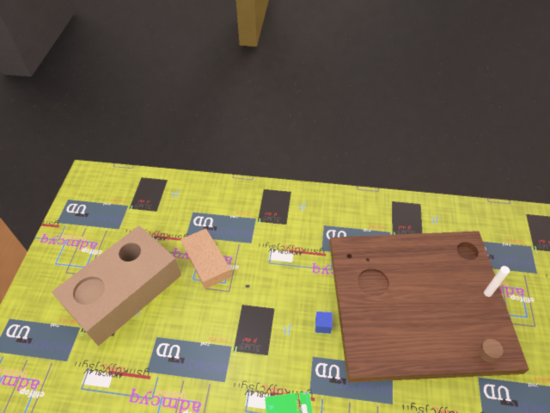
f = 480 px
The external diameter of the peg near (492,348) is 0.02 meters.
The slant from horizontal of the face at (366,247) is 0°.
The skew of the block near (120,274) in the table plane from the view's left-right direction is 47°.
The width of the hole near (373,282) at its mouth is 0.04 meters.
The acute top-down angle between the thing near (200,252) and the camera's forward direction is 27°.
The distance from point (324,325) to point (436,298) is 0.15 meters.
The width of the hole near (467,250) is 0.03 meters.
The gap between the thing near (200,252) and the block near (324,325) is 0.13 meters.
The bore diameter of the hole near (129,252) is 0.03 meters.
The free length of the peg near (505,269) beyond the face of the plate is 0.06 meters.
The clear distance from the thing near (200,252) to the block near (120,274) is 0.02 meters.
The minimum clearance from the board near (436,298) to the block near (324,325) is 0.01 meters.
